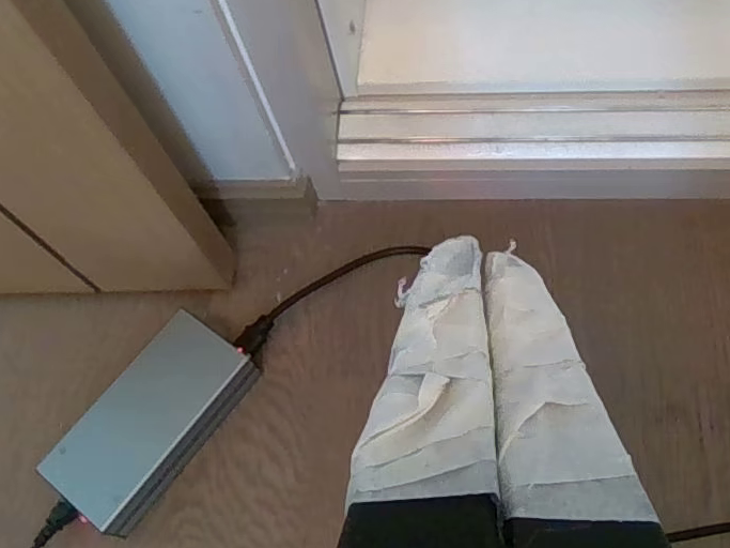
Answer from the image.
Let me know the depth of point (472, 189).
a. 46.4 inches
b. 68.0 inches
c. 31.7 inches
c. 31.7 inches
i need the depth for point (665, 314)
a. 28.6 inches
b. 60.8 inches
a. 28.6 inches
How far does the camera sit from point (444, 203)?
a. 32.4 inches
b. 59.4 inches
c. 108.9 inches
a. 32.4 inches
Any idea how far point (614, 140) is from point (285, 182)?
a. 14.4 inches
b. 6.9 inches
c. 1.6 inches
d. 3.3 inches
a. 14.4 inches
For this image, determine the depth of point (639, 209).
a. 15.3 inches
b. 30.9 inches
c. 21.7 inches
b. 30.9 inches
